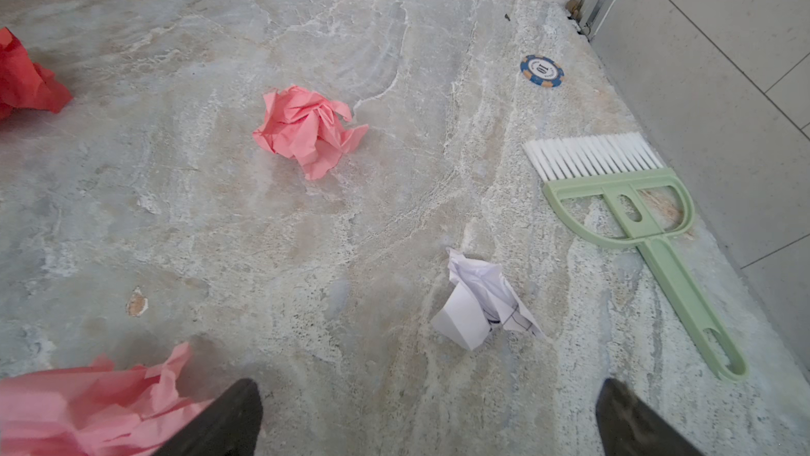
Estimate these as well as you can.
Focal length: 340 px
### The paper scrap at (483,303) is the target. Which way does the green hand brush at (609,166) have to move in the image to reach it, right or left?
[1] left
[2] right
1

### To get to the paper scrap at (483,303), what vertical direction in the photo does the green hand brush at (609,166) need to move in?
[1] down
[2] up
1

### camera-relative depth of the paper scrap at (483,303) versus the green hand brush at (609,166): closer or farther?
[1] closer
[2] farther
1

